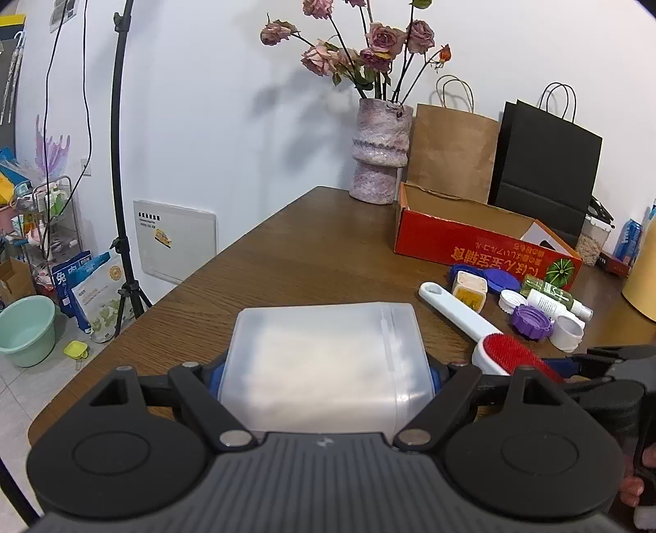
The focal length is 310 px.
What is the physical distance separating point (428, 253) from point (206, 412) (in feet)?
1.385

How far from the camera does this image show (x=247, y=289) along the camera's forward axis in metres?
0.328

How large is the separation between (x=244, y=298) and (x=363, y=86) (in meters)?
0.533

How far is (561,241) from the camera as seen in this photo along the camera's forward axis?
1.498ft

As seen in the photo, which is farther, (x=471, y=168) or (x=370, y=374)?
(x=471, y=168)

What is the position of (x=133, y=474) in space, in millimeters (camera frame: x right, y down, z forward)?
(-37, 38, 40)

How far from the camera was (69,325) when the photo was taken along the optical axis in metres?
1.114

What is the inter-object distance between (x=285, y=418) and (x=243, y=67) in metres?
0.931

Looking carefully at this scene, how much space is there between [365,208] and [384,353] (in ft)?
1.851

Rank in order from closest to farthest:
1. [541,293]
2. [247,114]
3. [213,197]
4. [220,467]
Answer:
[220,467] → [541,293] → [247,114] → [213,197]

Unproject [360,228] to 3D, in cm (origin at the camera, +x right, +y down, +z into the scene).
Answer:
(6.0, -8.0, 53.6)

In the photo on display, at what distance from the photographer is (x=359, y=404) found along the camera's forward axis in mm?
97

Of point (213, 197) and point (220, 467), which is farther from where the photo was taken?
point (213, 197)

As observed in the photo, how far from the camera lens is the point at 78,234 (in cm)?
123.5

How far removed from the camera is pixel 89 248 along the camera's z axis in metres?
1.275

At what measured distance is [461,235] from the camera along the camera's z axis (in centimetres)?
41.6

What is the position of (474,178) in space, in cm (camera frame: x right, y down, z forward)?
(34.3, -22.4, 63.0)

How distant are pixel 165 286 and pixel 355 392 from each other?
128.7cm

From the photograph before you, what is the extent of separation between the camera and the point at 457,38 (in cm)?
54.4

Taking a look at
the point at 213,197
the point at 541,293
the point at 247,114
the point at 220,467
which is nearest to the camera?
the point at 220,467

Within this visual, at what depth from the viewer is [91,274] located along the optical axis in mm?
1042

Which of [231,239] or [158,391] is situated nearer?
[158,391]

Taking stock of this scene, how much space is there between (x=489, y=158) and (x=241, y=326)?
0.702 meters
